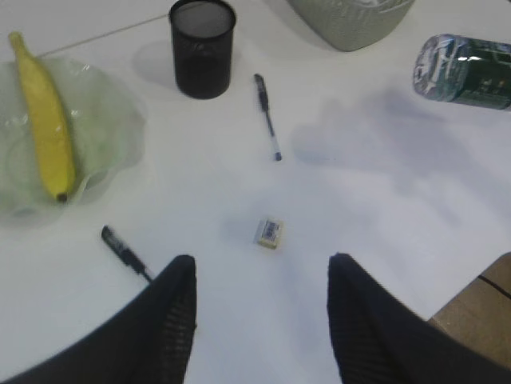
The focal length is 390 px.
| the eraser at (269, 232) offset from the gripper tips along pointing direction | 11.7 in |
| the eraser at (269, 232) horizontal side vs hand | right |
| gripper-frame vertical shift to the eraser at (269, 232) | 5.8 in down |
